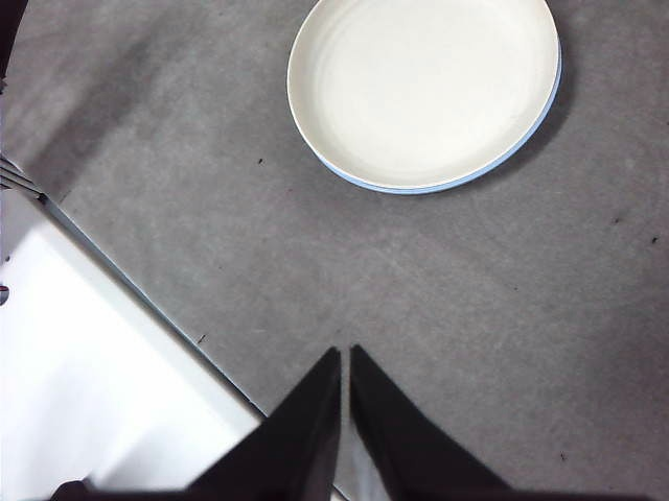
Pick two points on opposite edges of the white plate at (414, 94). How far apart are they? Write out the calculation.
Actual span ≈ 20.1 cm
Edge pixels: (289, 97), (553, 97)
Span in the image = 553 − 289 = 264 px
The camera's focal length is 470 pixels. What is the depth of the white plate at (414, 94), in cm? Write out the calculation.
Depth = focal length × actual span ÷ span in the image = 470 × 20.1 ÷ 264 = 35.8 cm
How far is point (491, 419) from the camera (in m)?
0.299
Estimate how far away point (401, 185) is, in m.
0.341
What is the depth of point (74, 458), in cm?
37.4
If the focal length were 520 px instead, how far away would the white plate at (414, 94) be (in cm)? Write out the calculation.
Depth = focal length × actual span ÷ span in the image = 520 × 20.1 ÷ 264 = 39.6 cm
